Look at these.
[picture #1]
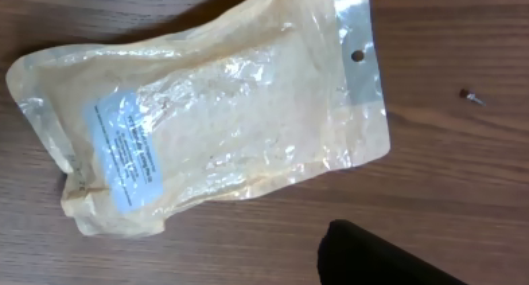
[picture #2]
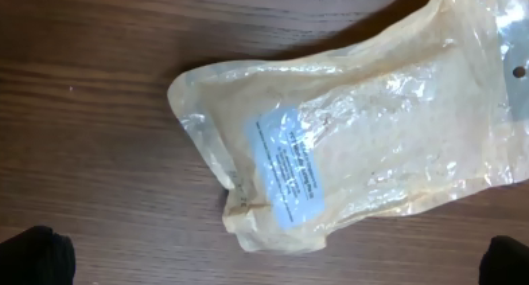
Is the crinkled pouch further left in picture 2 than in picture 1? no
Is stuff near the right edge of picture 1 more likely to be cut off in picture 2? yes
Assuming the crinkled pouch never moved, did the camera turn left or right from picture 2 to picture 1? right
